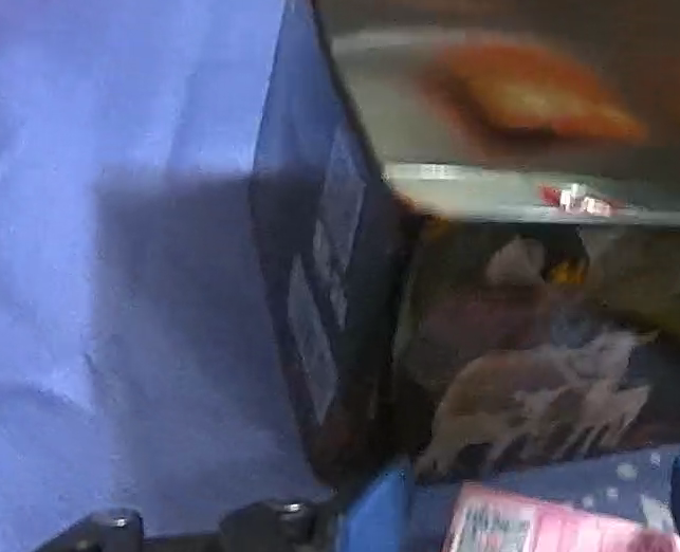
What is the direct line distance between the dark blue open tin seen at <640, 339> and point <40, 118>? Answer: 19.7 cm.
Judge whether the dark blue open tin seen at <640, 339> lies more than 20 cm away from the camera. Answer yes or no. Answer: No.
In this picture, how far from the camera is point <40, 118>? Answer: 24.5 cm.
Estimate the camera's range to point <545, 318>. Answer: 15.2 cm.
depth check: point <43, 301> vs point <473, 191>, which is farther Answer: Point <43, 301>.
